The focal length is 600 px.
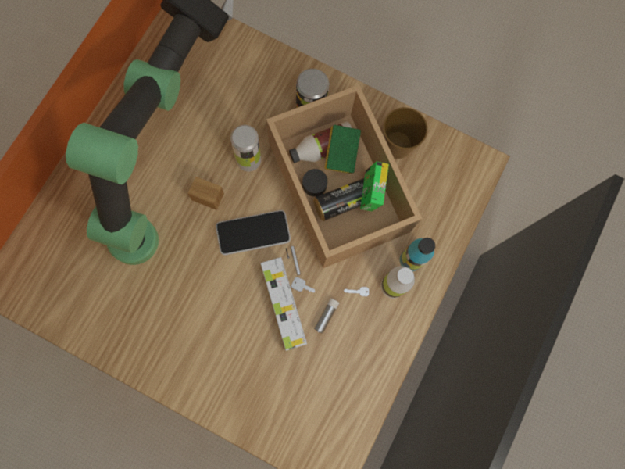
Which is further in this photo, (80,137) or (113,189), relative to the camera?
(113,189)

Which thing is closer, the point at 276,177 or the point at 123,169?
the point at 123,169

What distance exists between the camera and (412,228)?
1.222m

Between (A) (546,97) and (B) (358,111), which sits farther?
(A) (546,97)

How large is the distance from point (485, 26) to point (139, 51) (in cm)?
142.0

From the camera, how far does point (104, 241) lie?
1.092 meters

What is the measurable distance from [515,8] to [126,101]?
175.1 cm

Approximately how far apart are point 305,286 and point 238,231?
17.8cm

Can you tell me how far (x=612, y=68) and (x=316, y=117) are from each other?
4.963ft

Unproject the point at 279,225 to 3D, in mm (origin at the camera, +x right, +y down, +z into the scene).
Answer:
(-69, -19, 1251)

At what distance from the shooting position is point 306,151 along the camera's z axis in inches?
48.98

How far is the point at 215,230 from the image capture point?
1.252 metres

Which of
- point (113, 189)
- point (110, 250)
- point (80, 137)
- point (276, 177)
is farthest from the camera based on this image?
point (276, 177)

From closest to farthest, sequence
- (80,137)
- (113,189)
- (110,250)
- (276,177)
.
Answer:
(80,137) < (113,189) < (110,250) < (276,177)

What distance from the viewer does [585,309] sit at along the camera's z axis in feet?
6.625

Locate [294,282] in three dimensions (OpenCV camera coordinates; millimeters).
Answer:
(-38, 98, 1231)

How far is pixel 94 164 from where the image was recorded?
0.917 m

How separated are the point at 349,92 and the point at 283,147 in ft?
0.579

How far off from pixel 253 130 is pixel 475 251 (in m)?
1.141

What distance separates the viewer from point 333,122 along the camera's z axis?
4.305 ft

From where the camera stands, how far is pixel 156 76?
1.121m

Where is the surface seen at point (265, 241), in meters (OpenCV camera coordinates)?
(-0.098, 0.015, 1.242)

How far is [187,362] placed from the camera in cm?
119.1
